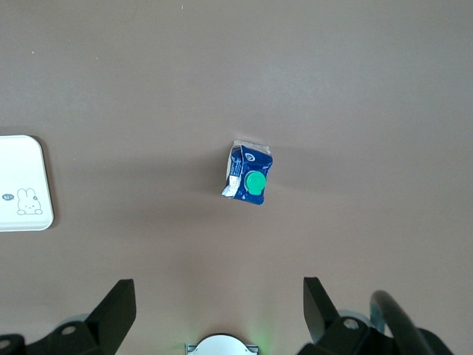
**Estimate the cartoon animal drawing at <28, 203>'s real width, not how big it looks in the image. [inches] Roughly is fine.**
2 in

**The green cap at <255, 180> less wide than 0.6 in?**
no

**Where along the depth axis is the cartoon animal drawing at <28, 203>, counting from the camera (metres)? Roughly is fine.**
0.66 m

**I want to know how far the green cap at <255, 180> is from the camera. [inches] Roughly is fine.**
17 in

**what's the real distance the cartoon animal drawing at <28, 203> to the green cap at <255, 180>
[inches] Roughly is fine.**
22 in

